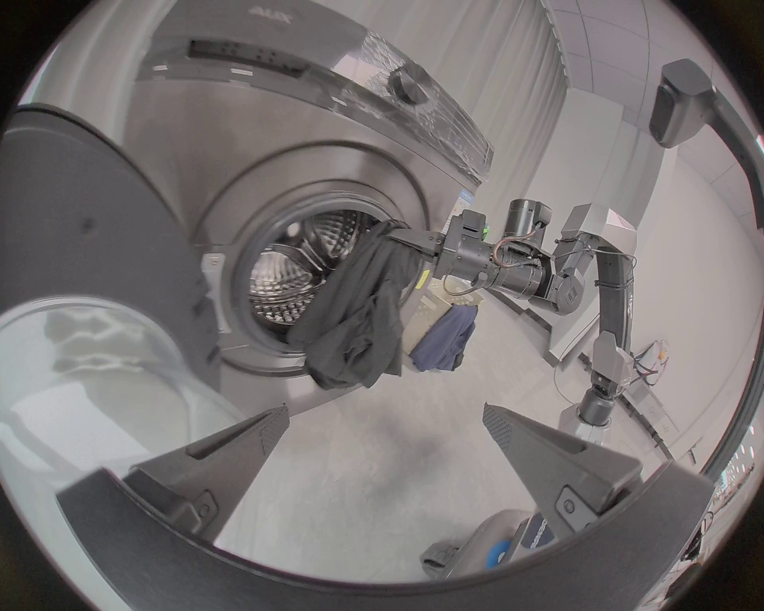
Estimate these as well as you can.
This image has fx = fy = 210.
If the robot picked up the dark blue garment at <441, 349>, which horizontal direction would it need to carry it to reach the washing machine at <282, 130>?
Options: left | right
left
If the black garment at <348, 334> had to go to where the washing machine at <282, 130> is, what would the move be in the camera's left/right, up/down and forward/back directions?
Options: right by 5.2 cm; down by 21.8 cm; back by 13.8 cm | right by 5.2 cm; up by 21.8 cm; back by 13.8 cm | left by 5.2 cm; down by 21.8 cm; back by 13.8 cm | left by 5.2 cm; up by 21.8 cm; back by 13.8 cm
left by 5.2 cm; up by 21.8 cm; back by 13.8 cm
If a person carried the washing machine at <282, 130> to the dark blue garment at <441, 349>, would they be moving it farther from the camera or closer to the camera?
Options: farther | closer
farther
